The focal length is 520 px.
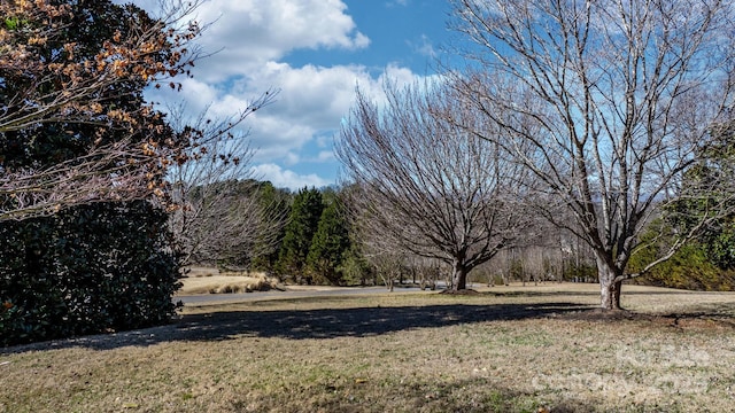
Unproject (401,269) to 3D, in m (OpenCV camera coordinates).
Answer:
(1.81, 3.34, 27.62)

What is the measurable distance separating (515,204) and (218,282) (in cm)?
1871

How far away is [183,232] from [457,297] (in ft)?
27.8

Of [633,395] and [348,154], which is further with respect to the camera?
[348,154]

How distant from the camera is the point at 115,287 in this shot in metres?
9.03

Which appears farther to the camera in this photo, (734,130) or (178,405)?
(734,130)

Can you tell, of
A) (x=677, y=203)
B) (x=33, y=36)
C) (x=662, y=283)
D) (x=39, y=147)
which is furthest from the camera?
(x=662, y=283)

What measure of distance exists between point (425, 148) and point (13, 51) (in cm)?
1336

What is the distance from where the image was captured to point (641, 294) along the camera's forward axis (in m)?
17.3

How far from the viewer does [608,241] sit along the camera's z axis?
948cm

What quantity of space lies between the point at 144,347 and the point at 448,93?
9231 mm

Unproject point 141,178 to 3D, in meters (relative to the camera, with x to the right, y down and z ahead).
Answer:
(-1.84, -0.23, 4.21)

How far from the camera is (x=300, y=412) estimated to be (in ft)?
13.9

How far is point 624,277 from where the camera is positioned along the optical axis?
929 centimetres

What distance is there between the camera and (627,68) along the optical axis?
29.5 feet

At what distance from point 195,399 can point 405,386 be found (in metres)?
1.92

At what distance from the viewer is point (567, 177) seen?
373 inches

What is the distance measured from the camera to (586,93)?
902 centimetres

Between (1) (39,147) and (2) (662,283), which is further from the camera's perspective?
(2) (662,283)

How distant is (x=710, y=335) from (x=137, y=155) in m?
8.06

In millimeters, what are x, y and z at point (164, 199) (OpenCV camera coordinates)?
(-2542, -94, 6496)

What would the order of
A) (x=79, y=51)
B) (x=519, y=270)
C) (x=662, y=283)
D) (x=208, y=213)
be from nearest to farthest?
(x=79, y=51) < (x=208, y=213) < (x=662, y=283) < (x=519, y=270)

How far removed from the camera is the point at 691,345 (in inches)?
268
